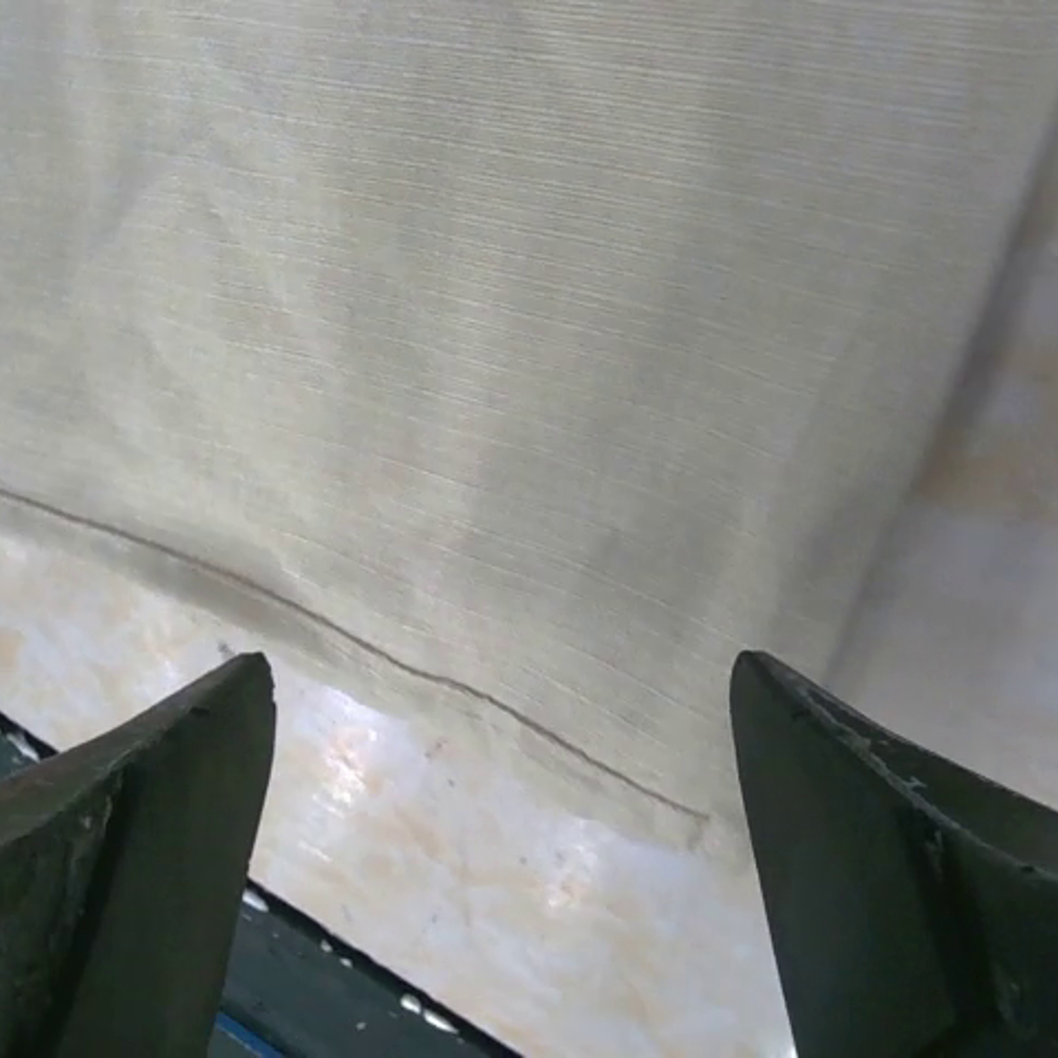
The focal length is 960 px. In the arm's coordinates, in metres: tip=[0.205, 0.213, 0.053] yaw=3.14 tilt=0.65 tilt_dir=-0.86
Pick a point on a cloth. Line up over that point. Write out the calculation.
Cloth: at (419, 314)
Spot straight below the gripper: (603, 567)
Error right in the picture ~ -0.037 m
Error up in the picture ~ 0.045 m
Picture right, in the arm's axes = (cos(yaw), sin(yaw)) = (cos(3.14), sin(3.14)) = (-1.000, 0.002)
Picture up, in the arm's axes = (-sin(yaw), cos(yaw)) = (-0.002, -1.000)
Move = error right * picture right + error up * picture up = -0.037 * (-1.000, 0.002) + 0.045 * (-0.002, -1.000) = (0.037, -0.045) m
Target = tip + move = (0.205, 0.213) + (0.037, -0.045) = (0.242, 0.168) m
Length of the move = sqrt(0.037**2 + (-0.045)**2) = 0.058 m
Already lined up (within 0.02 m)? 0.058 >= 0.02, so no
